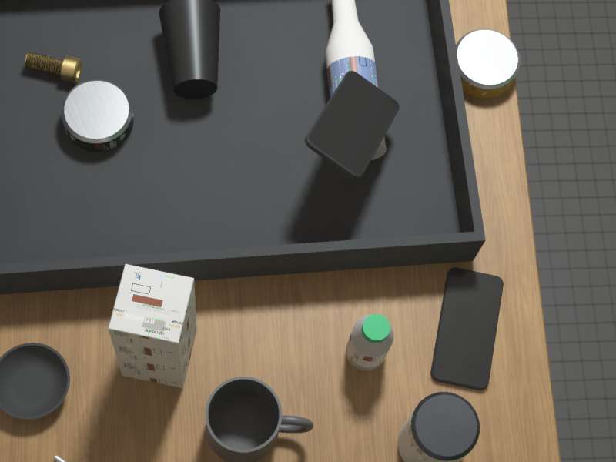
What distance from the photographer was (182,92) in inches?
59.77

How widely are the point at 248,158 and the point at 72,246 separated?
23.7cm

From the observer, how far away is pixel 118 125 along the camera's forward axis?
4.904ft

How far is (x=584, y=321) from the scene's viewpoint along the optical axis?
240.7 cm

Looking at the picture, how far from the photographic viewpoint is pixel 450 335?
4.806ft

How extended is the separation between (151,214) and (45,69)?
226 mm

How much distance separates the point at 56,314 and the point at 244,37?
16.75 inches

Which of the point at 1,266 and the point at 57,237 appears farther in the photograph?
the point at 57,237

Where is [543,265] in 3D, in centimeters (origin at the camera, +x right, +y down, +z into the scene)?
(46.0, 6.7, 244.0)

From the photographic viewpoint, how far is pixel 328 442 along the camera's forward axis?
4.658 ft

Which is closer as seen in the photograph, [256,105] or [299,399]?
[299,399]

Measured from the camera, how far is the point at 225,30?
1588 millimetres

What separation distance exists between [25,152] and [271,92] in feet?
1.019

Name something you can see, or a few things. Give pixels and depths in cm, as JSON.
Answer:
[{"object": "bottle", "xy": [369, 342], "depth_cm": 137.0}, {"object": "cup", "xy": [192, 45], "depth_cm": 149.9}]

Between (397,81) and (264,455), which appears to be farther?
(397,81)

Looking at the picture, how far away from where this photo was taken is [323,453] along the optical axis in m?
1.415

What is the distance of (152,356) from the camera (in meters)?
1.316

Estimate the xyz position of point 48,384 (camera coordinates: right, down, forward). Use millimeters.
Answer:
(-295, 174, 1416)
